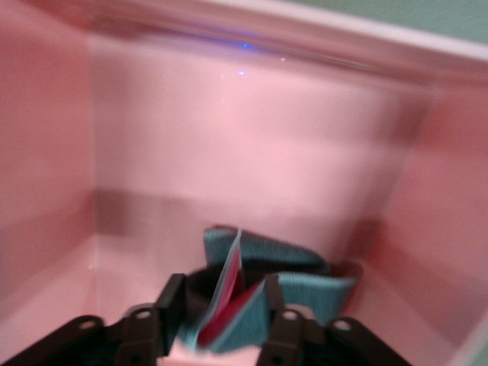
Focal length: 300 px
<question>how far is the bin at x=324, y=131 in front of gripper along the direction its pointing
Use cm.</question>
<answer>4.9</answer>
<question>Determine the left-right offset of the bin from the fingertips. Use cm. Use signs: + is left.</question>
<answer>-6.5</answer>
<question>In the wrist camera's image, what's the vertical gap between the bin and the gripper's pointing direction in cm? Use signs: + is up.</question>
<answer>+9.1</answer>
